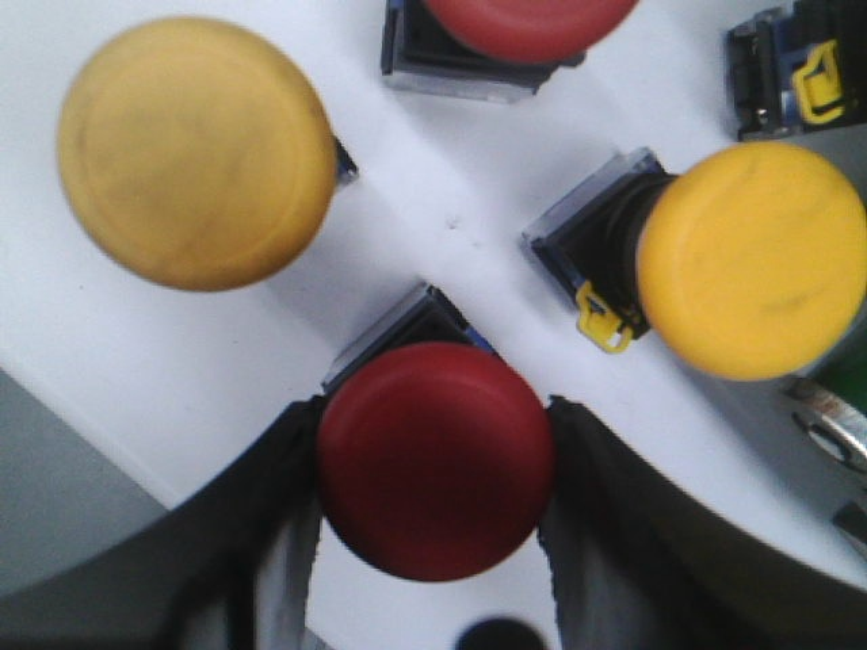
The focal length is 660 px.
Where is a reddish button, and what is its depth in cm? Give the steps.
Location: (438, 446)
Edge pixels: (435, 343), (435, 580)
Size in pixels = 580 - 343 = 237 px
Actual size ~ 3.8 cm
Depth = focal length * actual size / size in pixels = 660 * 3.8 / 237 = 10.6 cm
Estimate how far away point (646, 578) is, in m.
0.08
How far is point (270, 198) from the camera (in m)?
0.10
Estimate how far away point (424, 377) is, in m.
0.10
